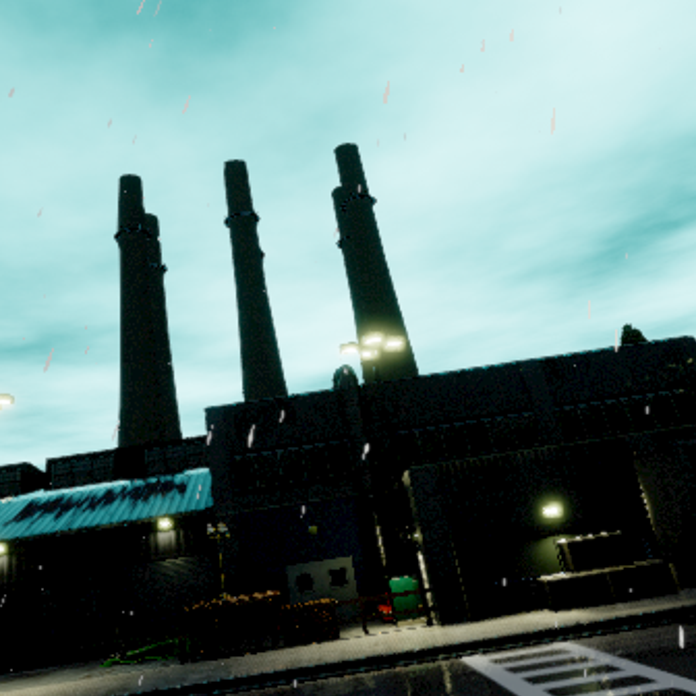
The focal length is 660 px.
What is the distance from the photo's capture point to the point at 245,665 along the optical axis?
21.3 meters

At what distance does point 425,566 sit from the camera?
25.0 metres

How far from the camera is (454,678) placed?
1667 cm

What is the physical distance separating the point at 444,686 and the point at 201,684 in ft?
22.6

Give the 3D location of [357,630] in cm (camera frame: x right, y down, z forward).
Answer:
(5, 1062, 2794)

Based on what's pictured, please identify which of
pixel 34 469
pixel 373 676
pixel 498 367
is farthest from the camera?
pixel 34 469

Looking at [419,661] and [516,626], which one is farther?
[516,626]

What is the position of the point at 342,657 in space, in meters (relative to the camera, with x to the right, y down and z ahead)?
(-0.37, 8.38, 20.17)

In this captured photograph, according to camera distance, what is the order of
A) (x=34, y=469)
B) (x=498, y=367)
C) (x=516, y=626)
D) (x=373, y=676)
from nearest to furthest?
(x=373, y=676) < (x=516, y=626) < (x=498, y=367) < (x=34, y=469)

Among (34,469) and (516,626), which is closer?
(516,626)

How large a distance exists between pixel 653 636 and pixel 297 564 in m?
17.0

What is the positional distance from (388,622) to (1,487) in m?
27.0

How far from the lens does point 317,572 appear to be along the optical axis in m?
32.0

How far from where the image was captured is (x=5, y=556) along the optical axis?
124ft

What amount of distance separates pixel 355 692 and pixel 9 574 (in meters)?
28.8

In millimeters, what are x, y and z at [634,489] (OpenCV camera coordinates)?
(9827, 4694, 25893)

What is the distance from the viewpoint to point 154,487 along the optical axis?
37861 mm

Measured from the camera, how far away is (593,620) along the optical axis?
2039cm

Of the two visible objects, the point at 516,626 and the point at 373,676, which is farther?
the point at 516,626

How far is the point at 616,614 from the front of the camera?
21.2 meters

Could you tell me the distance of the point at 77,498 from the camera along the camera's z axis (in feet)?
123

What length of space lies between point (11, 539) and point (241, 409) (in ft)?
41.6

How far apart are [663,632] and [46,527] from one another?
27180mm
